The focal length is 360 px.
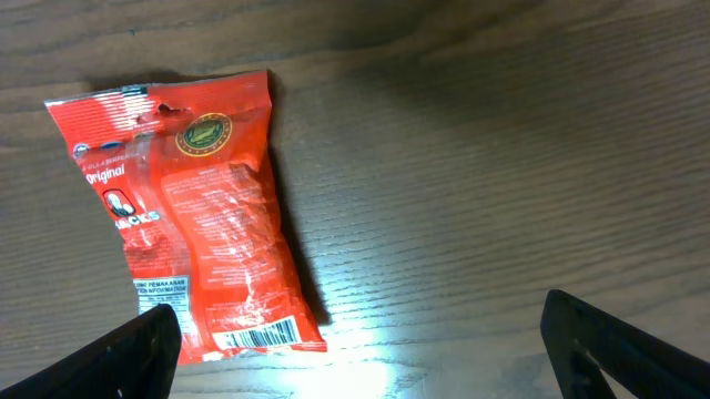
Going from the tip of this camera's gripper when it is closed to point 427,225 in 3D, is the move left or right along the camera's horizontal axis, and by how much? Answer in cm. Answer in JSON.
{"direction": "right", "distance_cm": 4.4}

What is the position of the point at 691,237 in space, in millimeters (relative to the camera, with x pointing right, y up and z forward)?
(193, -23, 203)

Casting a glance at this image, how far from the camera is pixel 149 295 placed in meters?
0.195

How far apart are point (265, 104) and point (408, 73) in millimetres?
80

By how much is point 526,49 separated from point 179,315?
0.770 feet

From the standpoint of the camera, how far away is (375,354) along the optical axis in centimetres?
22.1

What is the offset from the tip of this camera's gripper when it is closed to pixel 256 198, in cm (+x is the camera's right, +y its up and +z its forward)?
(-4.7, 3.4, 8.6)

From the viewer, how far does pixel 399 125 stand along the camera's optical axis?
202mm

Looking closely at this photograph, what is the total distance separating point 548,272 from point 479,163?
0.251ft

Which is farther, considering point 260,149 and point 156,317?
point 260,149

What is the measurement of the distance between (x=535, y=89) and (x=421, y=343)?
0.528 feet

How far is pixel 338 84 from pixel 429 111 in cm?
5.3

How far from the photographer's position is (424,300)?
0.215m

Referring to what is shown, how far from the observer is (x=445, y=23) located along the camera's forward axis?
7.63 inches

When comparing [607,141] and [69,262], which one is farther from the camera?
[69,262]

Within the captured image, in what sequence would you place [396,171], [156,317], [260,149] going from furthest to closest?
[396,171] → [260,149] → [156,317]

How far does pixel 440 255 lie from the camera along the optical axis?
0.211 m

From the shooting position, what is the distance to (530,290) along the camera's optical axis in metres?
0.211

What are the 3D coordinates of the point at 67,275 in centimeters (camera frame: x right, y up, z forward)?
(-17.8, -4.9, 22.3)

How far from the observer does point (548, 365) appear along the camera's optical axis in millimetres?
217

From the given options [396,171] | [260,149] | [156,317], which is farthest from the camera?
[396,171]

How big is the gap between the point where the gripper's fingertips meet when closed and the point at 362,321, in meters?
0.130

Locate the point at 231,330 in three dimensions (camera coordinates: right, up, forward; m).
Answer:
(-0.063, -0.070, 0.189)

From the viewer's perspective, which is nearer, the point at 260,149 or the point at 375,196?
the point at 260,149

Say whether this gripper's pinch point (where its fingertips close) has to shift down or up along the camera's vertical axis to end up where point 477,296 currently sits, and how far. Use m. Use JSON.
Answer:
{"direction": "down", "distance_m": 0.024}

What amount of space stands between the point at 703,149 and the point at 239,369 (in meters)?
0.299

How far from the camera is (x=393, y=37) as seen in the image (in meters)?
0.196
